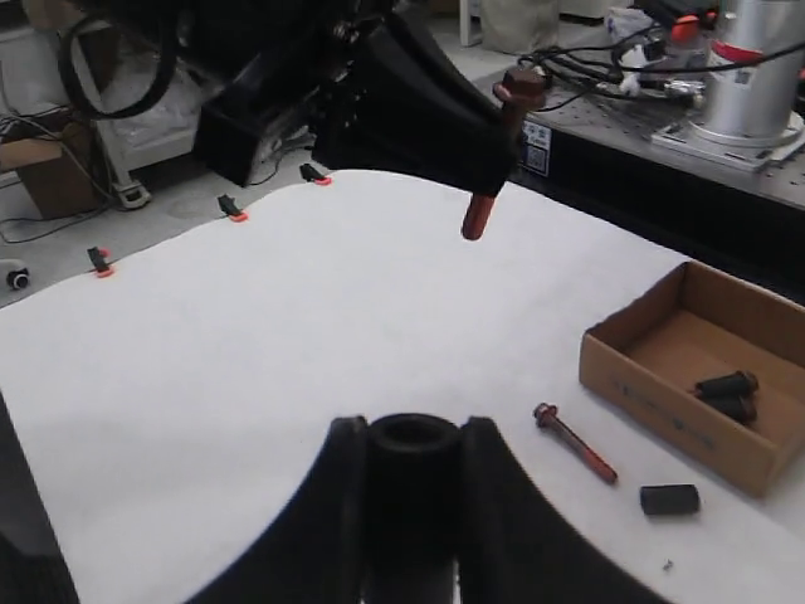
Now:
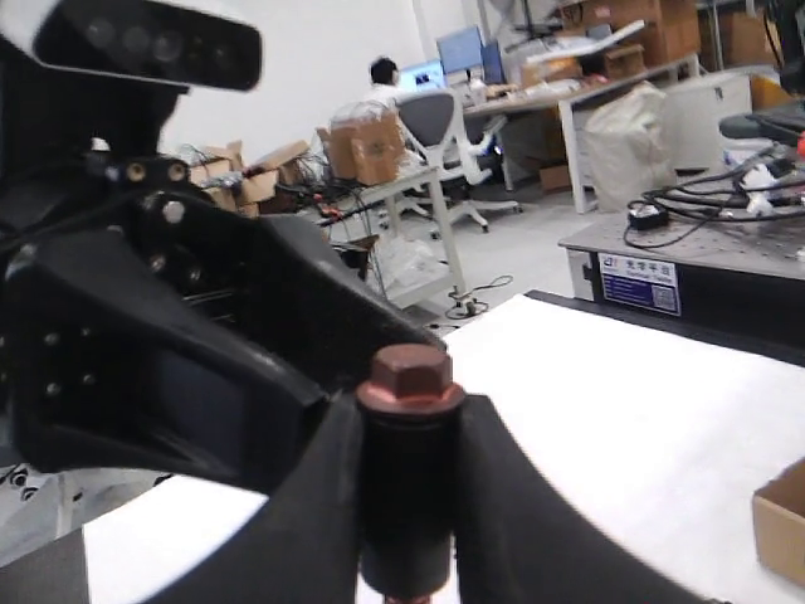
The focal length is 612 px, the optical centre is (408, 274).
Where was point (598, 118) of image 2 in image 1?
out of view
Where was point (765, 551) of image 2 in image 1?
[586, 375]
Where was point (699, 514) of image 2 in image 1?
[541, 345]
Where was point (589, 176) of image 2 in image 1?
[477, 5]
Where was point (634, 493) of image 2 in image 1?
[494, 328]
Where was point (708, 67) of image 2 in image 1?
out of view
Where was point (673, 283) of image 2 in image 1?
[546, 147]
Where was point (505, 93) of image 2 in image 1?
out of view
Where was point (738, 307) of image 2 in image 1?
[596, 176]
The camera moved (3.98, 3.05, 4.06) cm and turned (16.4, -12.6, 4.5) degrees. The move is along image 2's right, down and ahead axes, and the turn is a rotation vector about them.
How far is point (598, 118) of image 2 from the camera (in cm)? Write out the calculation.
Same point in image 1: out of view, so can't triangulate
Estimated depth ≈ 337.8 cm
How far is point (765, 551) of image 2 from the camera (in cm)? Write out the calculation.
Same point in image 1: (586, 375)
Lens distortion: small
Corrected for the turn = (586, 375) rotated by (-16.4, 12.6, -4.5) degrees = (789, 568)
Disparity in x = 789 − 765 = 24 px
Pixels from centre = 789 − 408 = 381 px
Depth = (focal length × move right − pixels from centre × move ahead) / disparity = (612 × 3.98 − 381 × 4.06) / 24 = (2435.76 − 1546.86) / 24 = 888.9 / 24 = 37.0 cm
